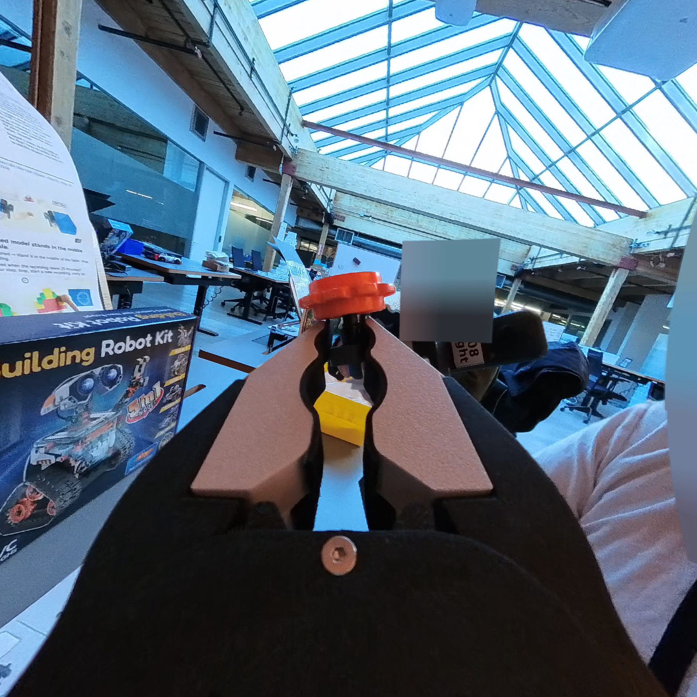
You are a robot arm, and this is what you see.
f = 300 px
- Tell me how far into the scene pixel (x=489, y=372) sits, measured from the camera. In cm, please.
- Approximately 42.2 cm.
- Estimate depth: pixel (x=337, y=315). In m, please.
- Close to 0.119 m.
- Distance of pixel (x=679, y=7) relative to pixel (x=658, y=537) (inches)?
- They're about 91.4 in apart.
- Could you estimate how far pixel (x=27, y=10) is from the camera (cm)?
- About 280.9 cm from the camera.
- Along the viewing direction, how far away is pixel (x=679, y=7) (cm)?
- Roughly 132.0 cm.
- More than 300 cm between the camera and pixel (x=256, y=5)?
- Yes.
